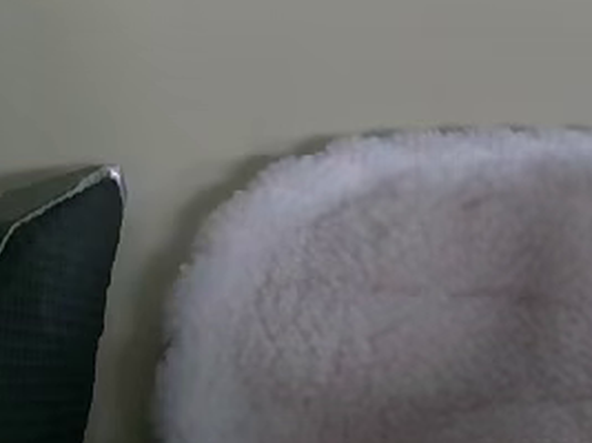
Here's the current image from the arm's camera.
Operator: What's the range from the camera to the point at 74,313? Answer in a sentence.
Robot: I'd estimate 84 millimetres.
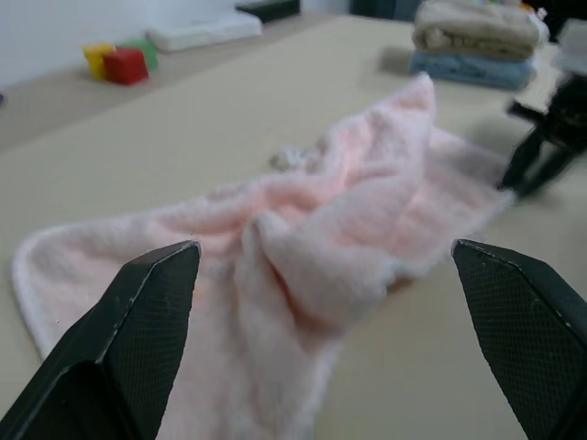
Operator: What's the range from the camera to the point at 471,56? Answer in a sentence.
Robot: I'd estimate 483 millimetres.
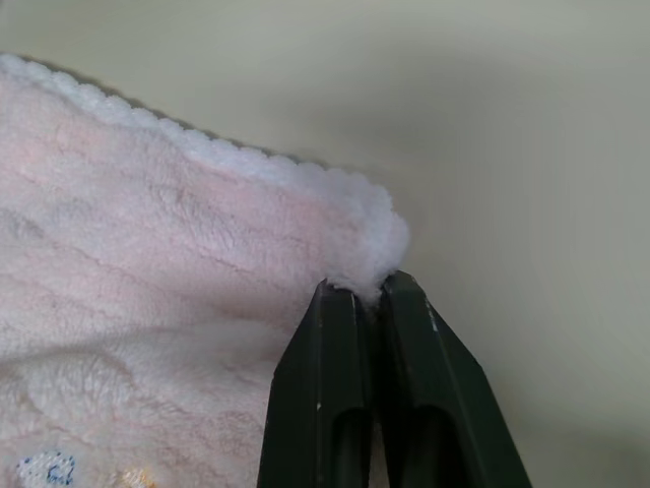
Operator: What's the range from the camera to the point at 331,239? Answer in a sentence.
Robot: I'd estimate 90 millimetres.
